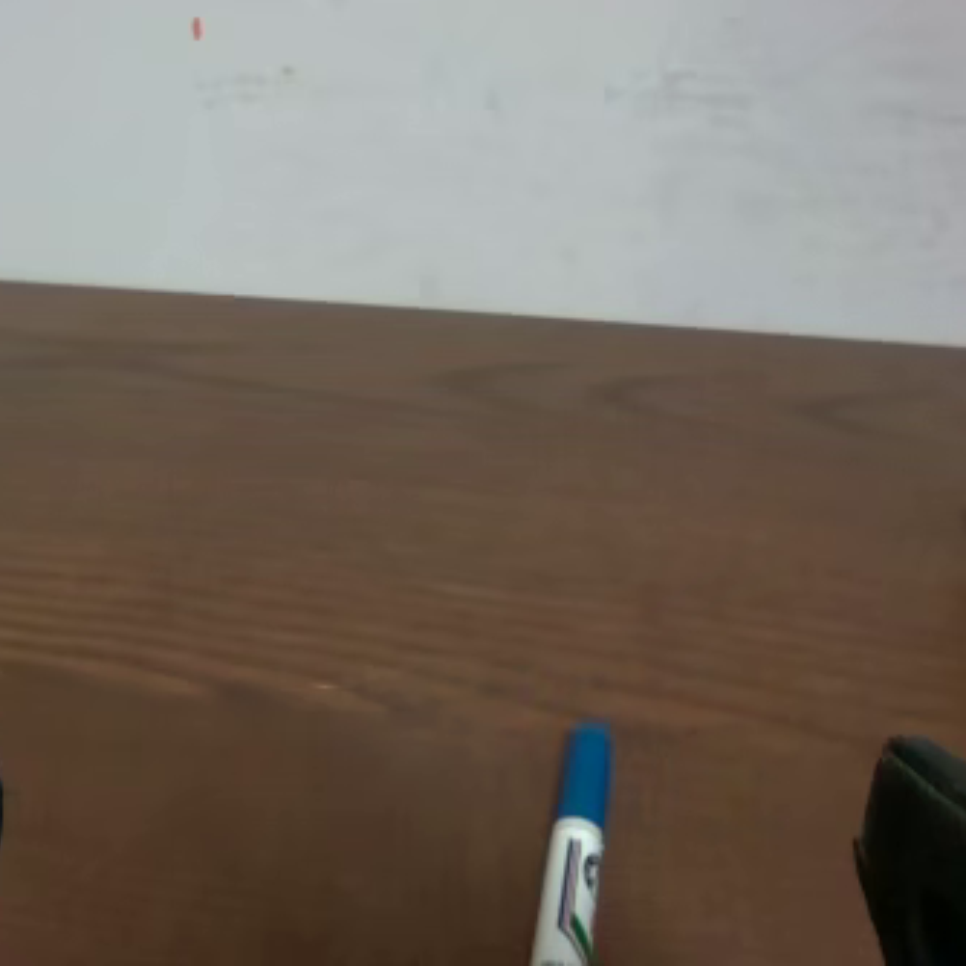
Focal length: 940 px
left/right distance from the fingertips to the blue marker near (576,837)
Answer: Right: 4.4 centimetres.
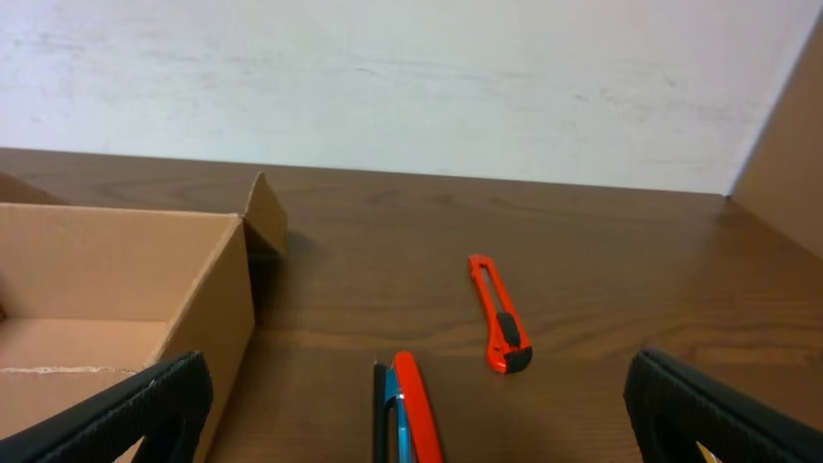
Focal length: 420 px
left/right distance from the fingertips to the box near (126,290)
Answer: Left: 21.2 centimetres.
